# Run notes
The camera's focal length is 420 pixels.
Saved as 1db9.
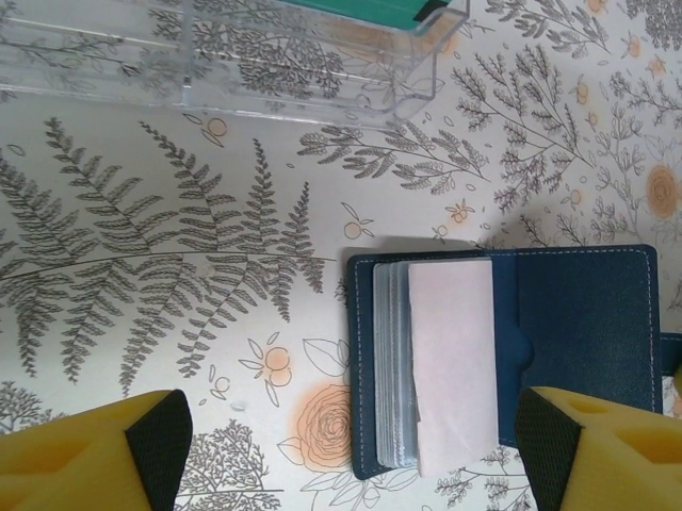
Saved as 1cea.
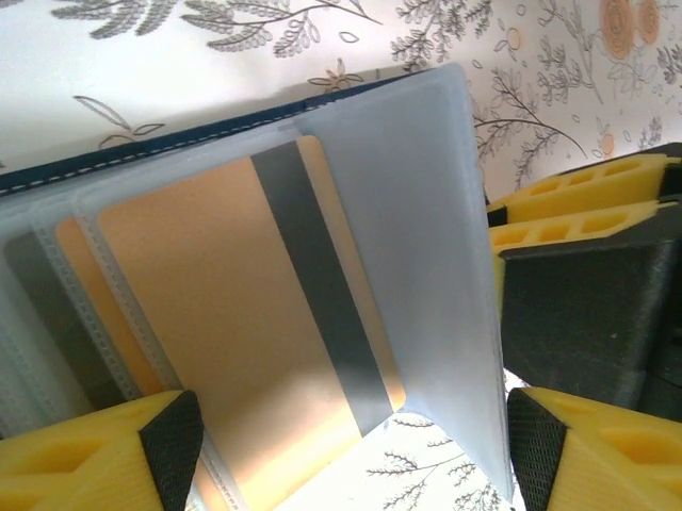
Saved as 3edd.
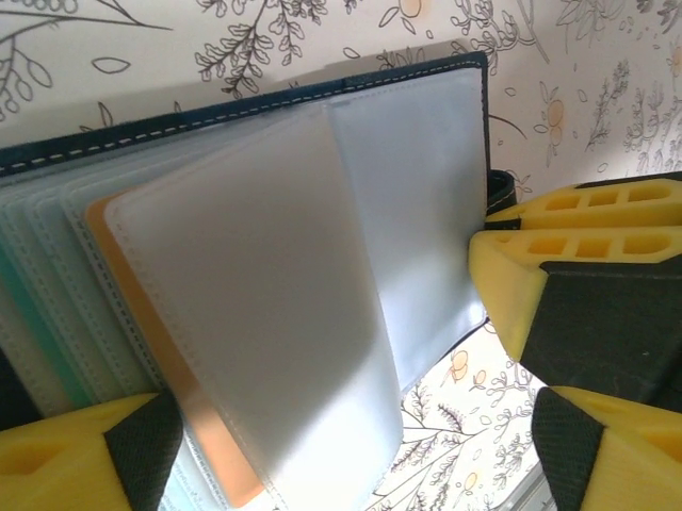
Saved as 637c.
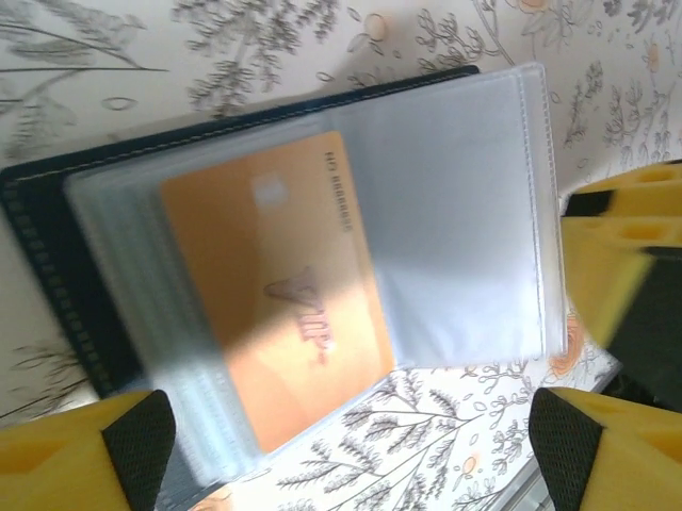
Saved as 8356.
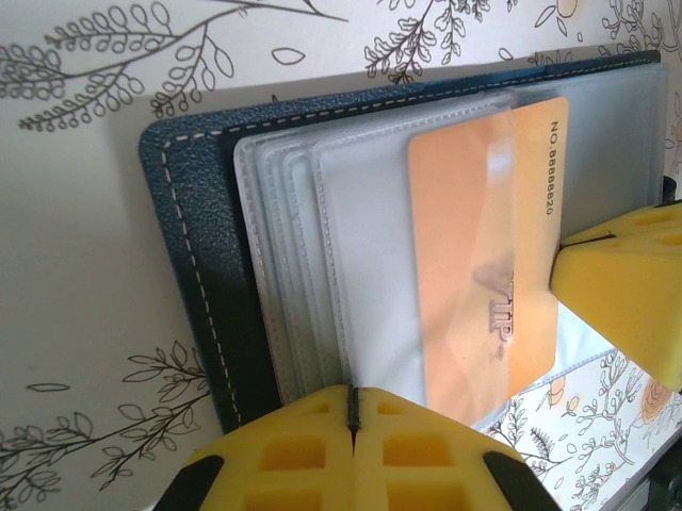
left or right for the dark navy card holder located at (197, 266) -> left
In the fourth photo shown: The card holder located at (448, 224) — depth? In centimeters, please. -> 13.2
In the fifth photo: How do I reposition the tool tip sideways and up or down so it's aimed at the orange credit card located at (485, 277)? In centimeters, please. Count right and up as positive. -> 3.4, 2.1
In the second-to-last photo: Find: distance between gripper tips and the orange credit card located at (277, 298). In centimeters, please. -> 4.0
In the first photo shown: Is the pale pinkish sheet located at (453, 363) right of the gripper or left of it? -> right
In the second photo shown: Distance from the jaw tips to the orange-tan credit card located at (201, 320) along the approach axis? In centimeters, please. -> 1.1
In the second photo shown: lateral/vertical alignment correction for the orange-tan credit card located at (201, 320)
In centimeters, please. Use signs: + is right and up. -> -3.5, 1.6
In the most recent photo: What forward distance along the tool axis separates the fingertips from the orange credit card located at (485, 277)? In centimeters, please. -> 2.3
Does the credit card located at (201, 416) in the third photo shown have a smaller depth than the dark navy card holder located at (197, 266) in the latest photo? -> No
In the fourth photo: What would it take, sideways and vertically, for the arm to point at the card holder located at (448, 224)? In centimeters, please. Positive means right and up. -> 3.1, 2.3
